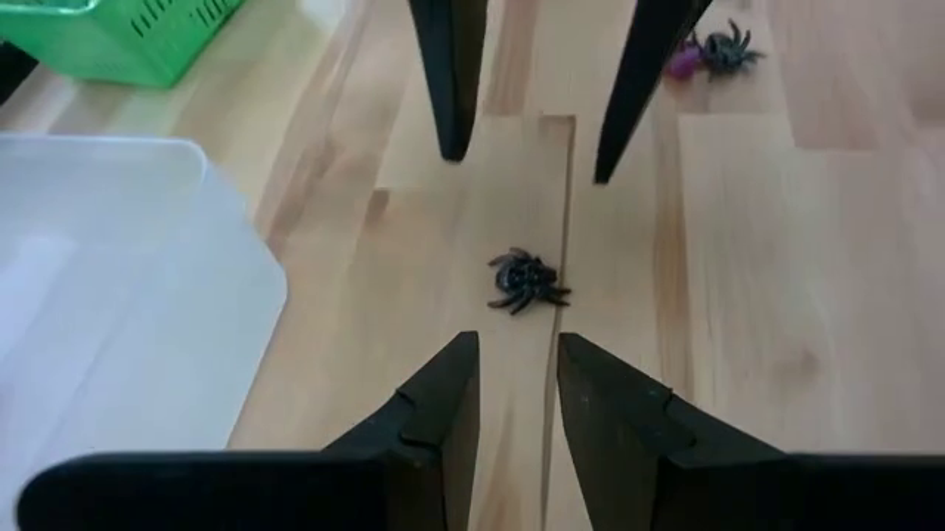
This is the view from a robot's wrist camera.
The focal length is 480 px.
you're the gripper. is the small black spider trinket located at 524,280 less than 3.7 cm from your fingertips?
No.

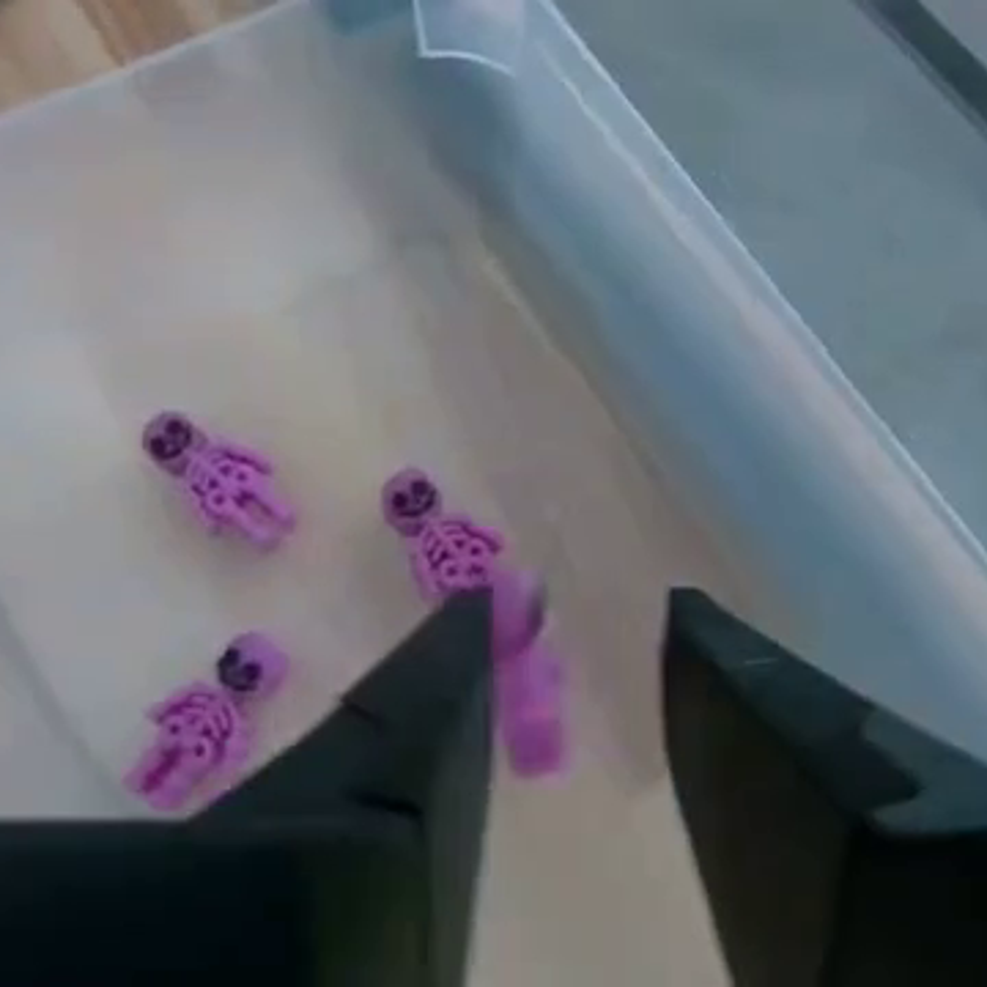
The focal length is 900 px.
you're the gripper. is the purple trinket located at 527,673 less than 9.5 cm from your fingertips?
Yes.

